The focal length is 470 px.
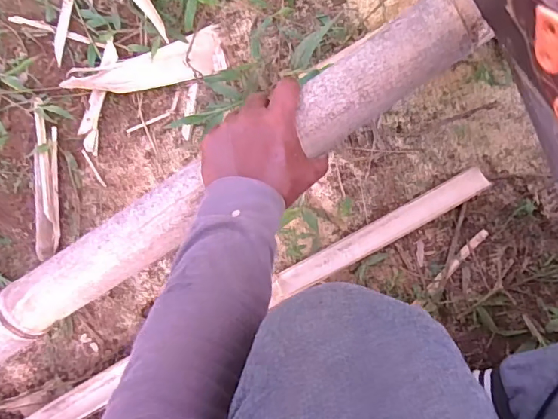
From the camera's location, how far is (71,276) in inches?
19.37

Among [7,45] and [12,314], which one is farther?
[7,45]

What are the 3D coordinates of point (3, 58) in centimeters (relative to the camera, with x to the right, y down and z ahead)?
(-40.2, -22.0, 68.1)

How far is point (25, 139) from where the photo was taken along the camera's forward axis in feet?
2.229

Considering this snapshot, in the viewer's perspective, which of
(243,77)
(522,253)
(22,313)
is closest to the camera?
(22,313)

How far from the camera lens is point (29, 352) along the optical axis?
0.653 metres

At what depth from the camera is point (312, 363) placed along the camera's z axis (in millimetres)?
221

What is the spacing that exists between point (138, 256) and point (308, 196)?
0.754 ft

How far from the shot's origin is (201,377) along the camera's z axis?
0.279 metres

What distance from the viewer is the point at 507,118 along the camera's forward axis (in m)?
0.576

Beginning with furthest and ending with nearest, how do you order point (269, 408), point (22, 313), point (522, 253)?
point (522, 253), point (22, 313), point (269, 408)

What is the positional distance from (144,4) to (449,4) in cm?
40.9

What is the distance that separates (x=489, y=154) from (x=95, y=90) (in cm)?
53.0

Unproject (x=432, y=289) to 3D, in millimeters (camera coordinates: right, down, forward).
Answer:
(186, 97, 566)

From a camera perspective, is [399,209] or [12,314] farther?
[399,209]

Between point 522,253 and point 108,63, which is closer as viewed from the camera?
point 522,253

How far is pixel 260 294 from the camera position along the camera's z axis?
1.157 feet

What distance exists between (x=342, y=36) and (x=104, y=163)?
14.58 inches

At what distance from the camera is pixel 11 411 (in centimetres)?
64.1

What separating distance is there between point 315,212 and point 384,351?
1.284ft

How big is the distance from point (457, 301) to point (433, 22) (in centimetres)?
32.4

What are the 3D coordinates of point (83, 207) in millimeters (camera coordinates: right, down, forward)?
(-276, -3, 661)

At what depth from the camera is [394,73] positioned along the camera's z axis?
423 millimetres
